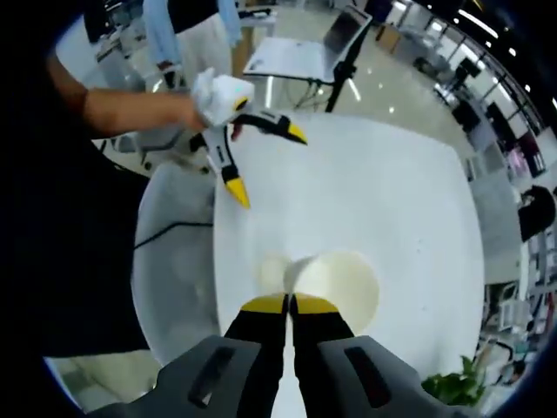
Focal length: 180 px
Let me know the depth of the stand at pixel 300,53. [mm] Roughly is fine.
The camera is 473 mm from the stand at pixel 300,53.

Give the depth of the held cup at pixel 337,279 relative to the camera. [mm] Roughly is fine.
About 116 mm from the camera.

Between the table cup at pixel 270,273 and pixel 360,312, which is nearer the lens?
I'd say pixel 360,312.

depth check: pixel 393,182 beyond pixel 276,122?
Yes.

